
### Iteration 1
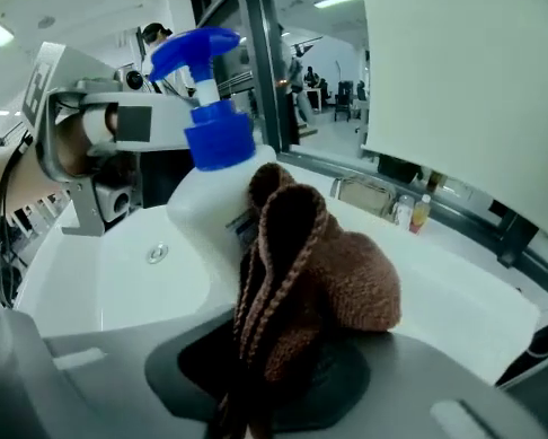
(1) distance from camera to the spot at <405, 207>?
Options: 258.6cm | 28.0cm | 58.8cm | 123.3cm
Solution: 58.8cm
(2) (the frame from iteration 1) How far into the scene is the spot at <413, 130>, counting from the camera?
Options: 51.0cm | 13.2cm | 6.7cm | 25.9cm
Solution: 51.0cm

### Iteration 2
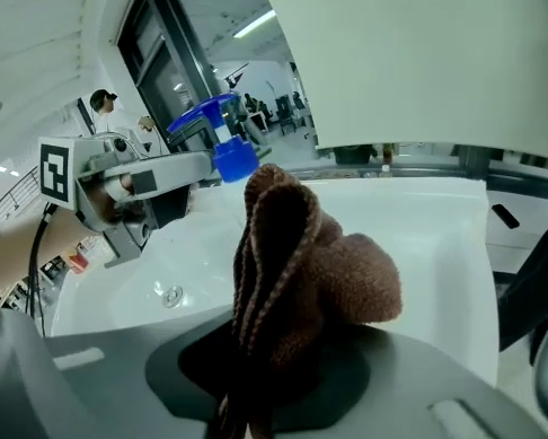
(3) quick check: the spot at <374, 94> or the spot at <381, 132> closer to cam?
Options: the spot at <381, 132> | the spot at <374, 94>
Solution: the spot at <374, 94>
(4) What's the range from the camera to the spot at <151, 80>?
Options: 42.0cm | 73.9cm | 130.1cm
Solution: 130.1cm
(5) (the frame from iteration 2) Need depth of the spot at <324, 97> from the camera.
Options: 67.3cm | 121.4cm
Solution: 67.3cm
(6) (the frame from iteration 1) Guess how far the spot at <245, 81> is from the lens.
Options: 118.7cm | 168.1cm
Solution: 118.7cm

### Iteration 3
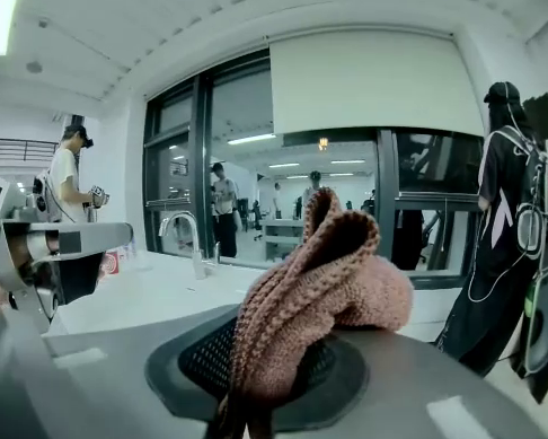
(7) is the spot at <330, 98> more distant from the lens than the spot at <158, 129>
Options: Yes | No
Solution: No
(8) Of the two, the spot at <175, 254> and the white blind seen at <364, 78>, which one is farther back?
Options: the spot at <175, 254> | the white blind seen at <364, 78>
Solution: the spot at <175, 254>
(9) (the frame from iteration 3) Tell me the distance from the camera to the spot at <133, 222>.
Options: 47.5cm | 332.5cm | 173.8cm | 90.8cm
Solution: 173.8cm
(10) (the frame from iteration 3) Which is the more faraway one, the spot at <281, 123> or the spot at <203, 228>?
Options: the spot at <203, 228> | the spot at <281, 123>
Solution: the spot at <203, 228>
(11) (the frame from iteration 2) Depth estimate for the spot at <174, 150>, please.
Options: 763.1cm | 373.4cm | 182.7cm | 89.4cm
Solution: 182.7cm
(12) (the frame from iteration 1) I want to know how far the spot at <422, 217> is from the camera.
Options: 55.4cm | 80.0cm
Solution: 55.4cm
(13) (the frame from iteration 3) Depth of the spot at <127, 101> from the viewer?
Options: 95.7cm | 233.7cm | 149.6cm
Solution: 149.6cm
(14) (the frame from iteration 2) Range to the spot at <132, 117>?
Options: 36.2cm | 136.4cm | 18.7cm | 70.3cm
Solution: 136.4cm
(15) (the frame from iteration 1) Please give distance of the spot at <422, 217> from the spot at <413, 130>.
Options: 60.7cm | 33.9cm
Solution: 33.9cm
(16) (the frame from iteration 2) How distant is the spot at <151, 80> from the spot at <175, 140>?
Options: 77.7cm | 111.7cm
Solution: 77.7cm
